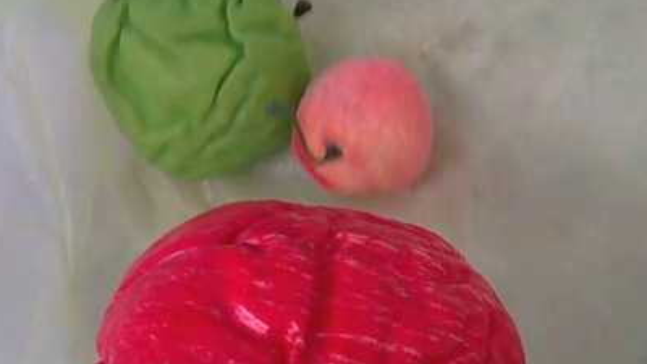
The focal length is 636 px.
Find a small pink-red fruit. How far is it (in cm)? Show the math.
Position in the image: (364, 125)
Edge pixels: (294, 126), (432, 126)
Apparent span = 432 - 294 = 138 px
Actual span ≈ 4.0 cm
Distance from the camera = focal length · actual span / apparent span = 636 · 4.0 / 138 = 18.4 cm
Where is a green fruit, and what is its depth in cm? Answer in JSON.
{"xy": [198, 55], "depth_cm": 17.6}
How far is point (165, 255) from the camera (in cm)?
8.7
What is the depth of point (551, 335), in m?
0.163
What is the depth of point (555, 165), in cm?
18.0
